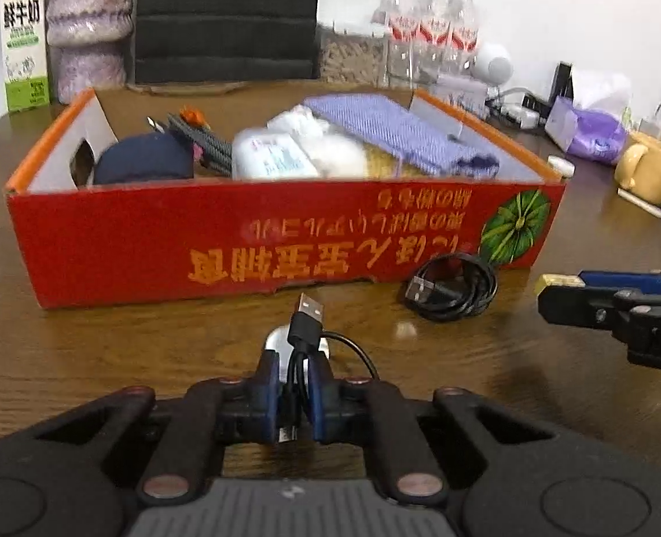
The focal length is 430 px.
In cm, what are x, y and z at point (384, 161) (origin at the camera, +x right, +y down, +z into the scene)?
(3.8, -7.4, 29.6)

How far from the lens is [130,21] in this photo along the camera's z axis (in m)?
0.504

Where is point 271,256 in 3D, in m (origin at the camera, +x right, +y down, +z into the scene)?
(-0.030, -0.006, 0.219)

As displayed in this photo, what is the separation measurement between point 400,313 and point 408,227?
0.157 ft

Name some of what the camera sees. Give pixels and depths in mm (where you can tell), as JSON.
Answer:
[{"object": "black USB cable", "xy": [307, 323]}, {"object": "purple cloth", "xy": [403, 127], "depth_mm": 318}, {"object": "white bottle", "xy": [272, 155], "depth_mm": 229}, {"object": "red cardboard box", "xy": [206, 242], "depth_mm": 202}]

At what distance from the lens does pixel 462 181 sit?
8.92 inches

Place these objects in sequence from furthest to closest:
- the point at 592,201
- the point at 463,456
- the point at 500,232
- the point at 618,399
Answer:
the point at 592,201 > the point at 500,232 > the point at 618,399 > the point at 463,456

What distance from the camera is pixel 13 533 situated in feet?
0.124

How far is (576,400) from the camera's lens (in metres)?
0.201

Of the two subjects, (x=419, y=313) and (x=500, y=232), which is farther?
(x=500, y=232)

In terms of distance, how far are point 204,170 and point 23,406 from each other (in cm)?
25.2

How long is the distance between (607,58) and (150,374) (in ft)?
3.590

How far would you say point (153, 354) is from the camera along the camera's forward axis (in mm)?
192

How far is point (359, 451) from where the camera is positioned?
167 millimetres

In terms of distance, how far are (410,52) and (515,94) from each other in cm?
30.3

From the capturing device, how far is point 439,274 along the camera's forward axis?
0.254 m

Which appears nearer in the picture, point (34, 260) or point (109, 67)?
point (34, 260)

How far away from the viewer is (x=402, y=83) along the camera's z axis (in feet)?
1.980
